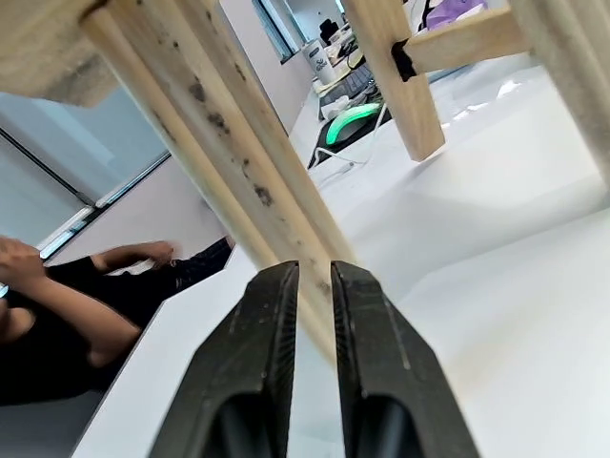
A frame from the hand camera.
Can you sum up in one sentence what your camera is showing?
A black two-fingered gripper points at a white surface, with pale wooden pieces of a structure close by and a person in dark clothes off to the left.
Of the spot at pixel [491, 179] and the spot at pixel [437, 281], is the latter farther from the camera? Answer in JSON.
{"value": false}
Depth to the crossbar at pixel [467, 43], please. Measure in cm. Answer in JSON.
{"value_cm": 19.0}
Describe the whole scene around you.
The view is tilted, with my two black gripper fingers at the bottom over a glossy white tabletop and light wooden bars and posts above them. A person wearing black is at the left in front of a pale wall and windows. Toward the top, the far part of the white surface is cluttered with cables and assorted items.
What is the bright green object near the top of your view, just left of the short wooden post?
It looks like a computer mouse with a glowing green surface, resting on something dark.
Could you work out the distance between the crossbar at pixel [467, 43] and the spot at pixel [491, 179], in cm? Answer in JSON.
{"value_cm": 10.9}
